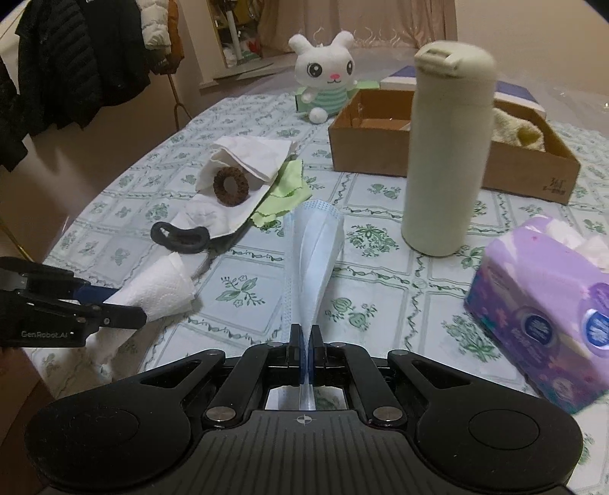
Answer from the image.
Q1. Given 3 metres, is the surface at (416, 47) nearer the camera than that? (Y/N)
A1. Y

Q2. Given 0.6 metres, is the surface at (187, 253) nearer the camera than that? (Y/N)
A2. Y

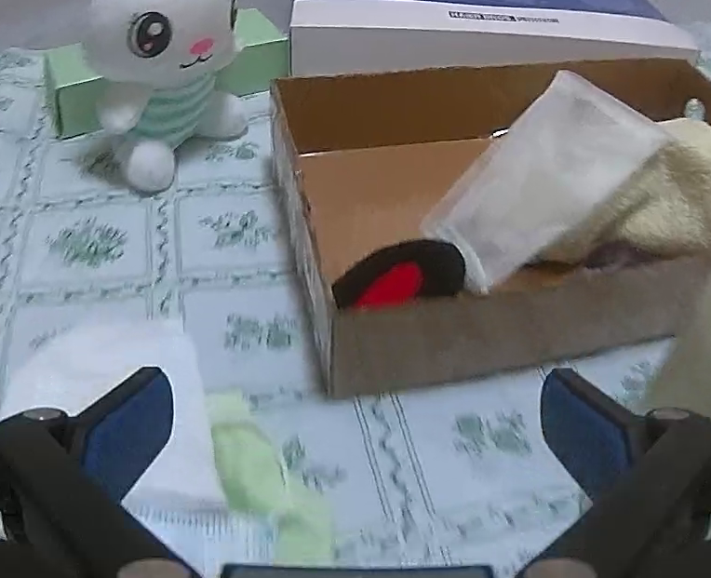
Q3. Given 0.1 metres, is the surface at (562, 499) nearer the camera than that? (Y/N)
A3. N

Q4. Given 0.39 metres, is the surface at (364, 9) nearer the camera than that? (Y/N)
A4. N

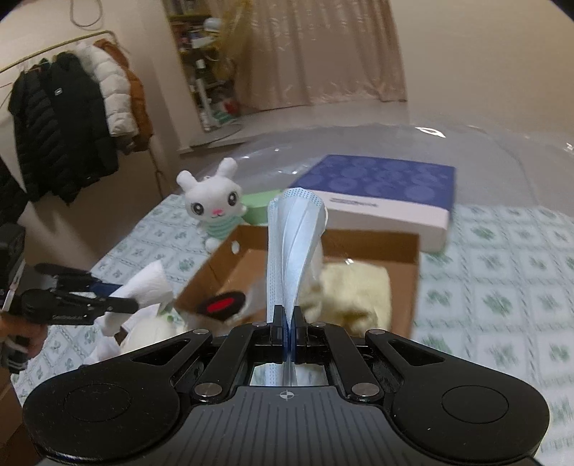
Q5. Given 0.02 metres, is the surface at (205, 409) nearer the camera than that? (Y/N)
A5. N

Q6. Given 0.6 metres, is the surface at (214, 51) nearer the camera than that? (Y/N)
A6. N

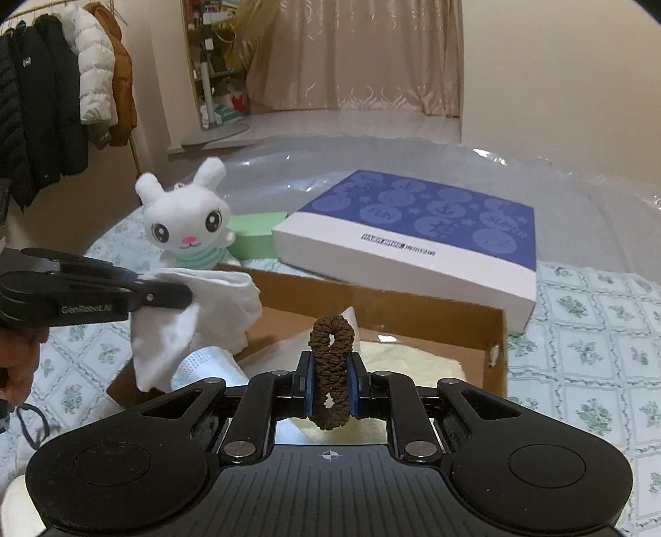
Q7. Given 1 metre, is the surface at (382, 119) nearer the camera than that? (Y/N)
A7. N

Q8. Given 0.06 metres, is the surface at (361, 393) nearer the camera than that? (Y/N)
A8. N

